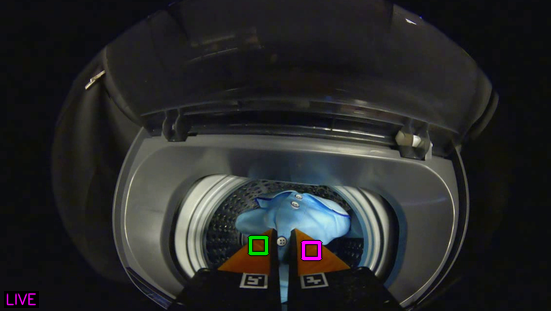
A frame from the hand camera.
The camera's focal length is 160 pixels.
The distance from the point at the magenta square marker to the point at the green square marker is 4.3 centimetres.
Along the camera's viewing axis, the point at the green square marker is 10.6 centimetres out.
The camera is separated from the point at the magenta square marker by 9.4 centimetres.
